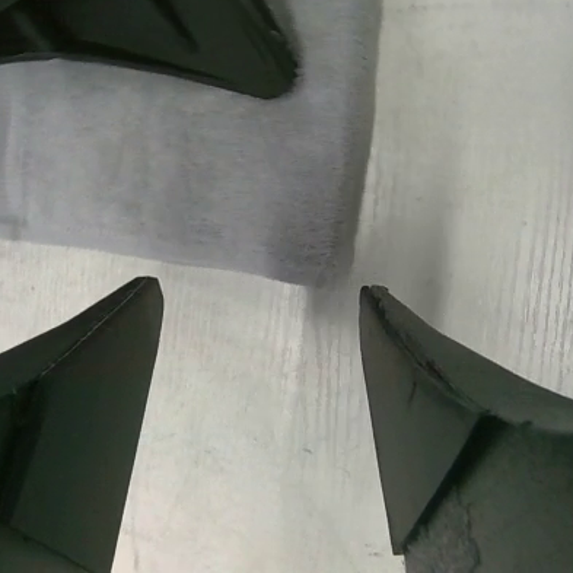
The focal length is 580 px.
(1) Give the straight-line distance between the grey towel at (x=67, y=153) and the tool tip. Tell me briefly.
Solution: The grey towel at (x=67, y=153) is located 151 millimetres from the end effector's fingertips.
